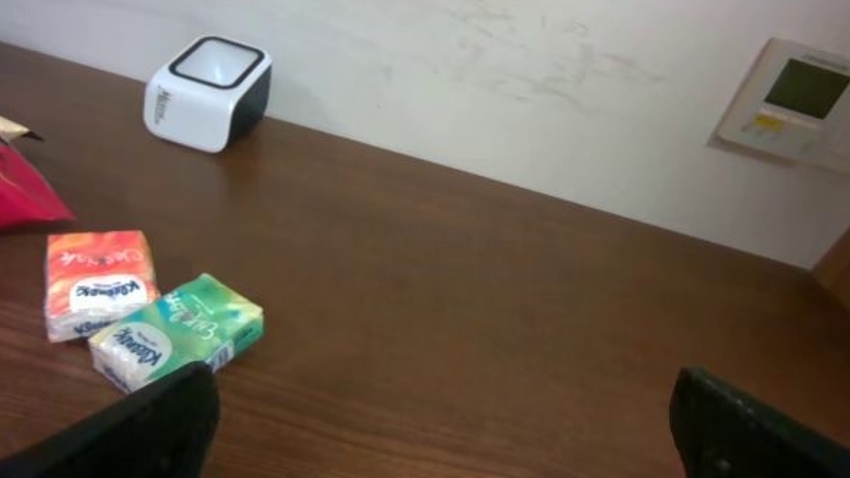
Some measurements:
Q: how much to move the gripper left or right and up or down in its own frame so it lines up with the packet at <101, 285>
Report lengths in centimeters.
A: 19.8 cm left, 7.7 cm down
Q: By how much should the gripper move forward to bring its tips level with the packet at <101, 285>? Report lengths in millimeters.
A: about 155 mm
